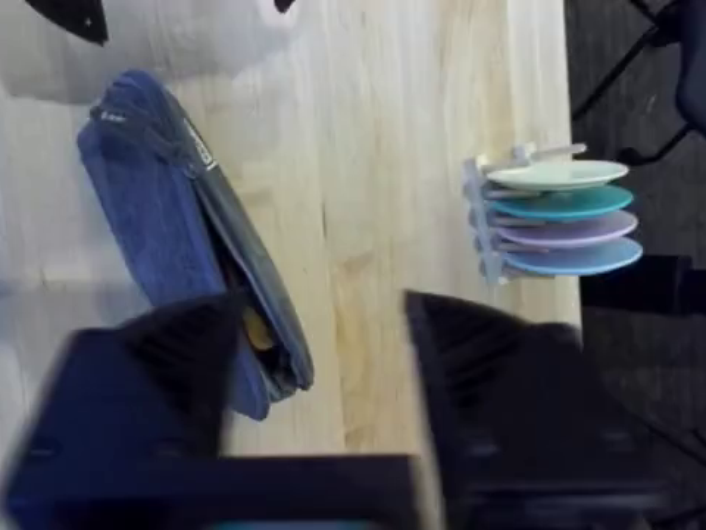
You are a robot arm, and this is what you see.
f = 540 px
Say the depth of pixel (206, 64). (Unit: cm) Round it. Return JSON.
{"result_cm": 39}
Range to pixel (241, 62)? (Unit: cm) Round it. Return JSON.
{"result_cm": 40}
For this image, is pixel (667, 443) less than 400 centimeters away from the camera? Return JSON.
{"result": true}
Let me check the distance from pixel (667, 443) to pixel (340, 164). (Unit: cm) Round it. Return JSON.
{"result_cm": 256}
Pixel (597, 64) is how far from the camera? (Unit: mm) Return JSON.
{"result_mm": 2105}
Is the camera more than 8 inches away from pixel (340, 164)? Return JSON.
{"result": true}
